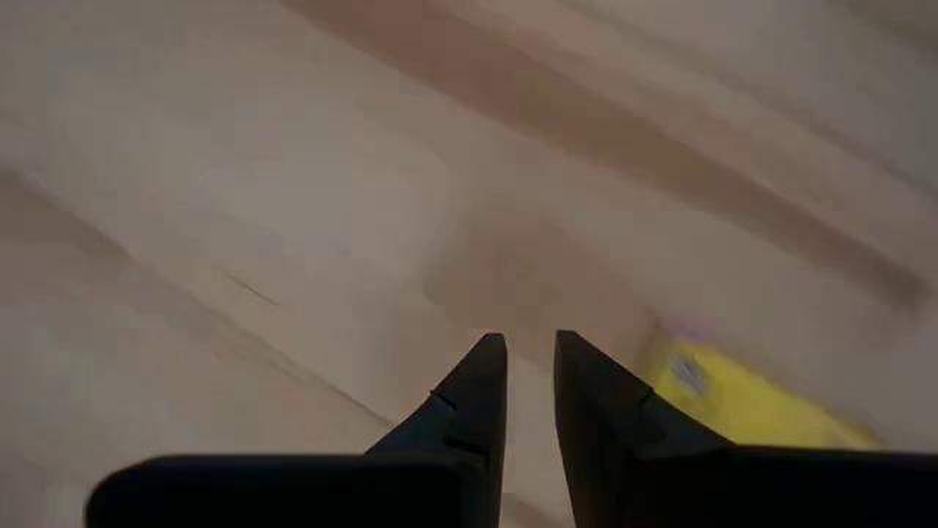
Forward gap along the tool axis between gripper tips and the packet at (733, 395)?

4 cm

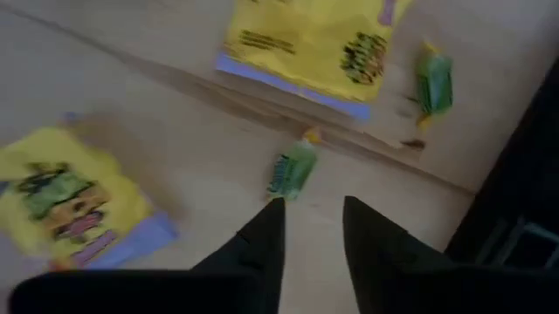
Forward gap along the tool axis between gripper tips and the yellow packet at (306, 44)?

4 cm

